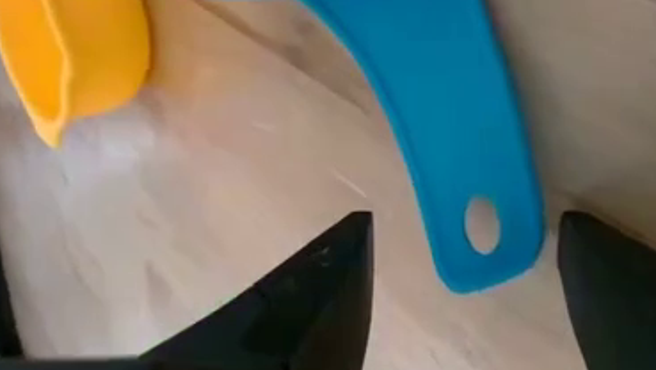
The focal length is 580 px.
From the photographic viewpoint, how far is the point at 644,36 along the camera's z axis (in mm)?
84

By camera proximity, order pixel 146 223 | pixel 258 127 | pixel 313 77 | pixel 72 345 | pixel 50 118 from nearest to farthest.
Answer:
pixel 313 77 < pixel 258 127 < pixel 50 118 < pixel 146 223 < pixel 72 345

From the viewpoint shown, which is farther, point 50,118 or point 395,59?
point 50,118

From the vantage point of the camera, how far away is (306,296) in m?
0.072

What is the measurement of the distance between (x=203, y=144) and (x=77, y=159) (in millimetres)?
148

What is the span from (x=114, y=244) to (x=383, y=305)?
0.685 feet

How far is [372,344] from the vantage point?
6.86 inches

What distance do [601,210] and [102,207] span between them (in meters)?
0.279

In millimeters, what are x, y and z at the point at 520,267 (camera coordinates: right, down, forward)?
(37, 16, 109)

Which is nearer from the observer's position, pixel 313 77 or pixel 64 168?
pixel 313 77

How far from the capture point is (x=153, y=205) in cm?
27.0

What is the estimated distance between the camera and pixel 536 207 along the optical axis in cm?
10.5

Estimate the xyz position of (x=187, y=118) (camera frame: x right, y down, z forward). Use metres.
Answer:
(-0.049, -0.024, 0.217)

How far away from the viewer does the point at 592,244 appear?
8.9 cm

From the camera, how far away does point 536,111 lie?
10.4cm

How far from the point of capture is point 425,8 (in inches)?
4.35

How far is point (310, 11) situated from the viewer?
14.6 centimetres

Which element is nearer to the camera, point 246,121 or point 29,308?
point 246,121

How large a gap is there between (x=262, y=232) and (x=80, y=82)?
7.5 centimetres

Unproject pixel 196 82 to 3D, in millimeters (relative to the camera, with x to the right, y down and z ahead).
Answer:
(-44, -35, 203)

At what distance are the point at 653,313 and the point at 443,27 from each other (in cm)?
6.4

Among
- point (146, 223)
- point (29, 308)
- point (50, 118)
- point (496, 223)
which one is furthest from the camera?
point (29, 308)

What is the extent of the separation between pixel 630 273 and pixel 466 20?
55 millimetres
